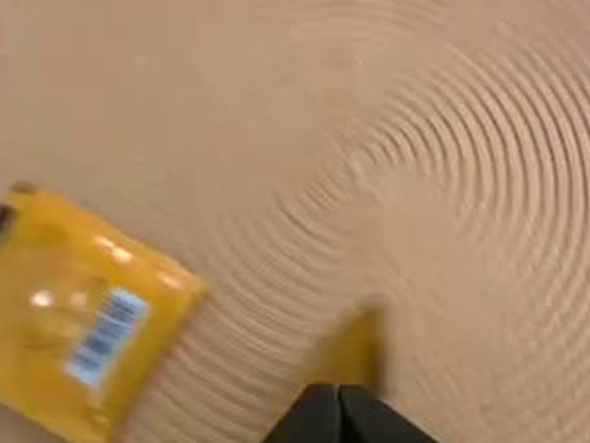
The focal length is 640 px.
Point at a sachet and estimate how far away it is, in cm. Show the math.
Pixel: (55, 340)
Edges: (3, 405), (107, 223)
Apparent size = sqrt((107 - 3)**2 + (405 - 223)**2) = 210 px
True size ~ 6.5 cm
Depth = focal length * true size / apparent size = 640 * 6.5 / 210 = 19.8 cm
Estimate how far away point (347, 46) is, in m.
0.239
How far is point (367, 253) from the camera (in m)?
0.214
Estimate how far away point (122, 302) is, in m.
0.198
